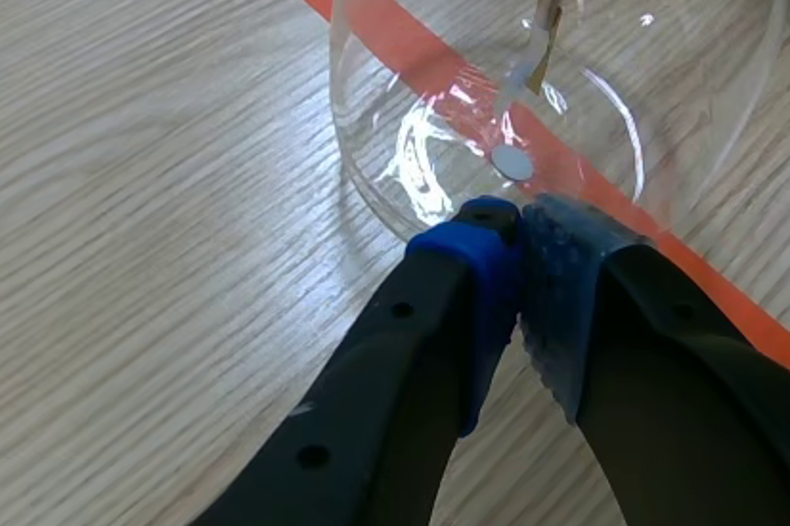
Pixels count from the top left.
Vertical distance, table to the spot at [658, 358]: 85 millimeters
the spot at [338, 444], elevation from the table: 96 millimeters
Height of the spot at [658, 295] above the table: 83 millimeters
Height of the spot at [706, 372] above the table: 93 millimeters
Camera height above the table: 168 millimeters
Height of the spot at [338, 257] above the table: 0 millimeters
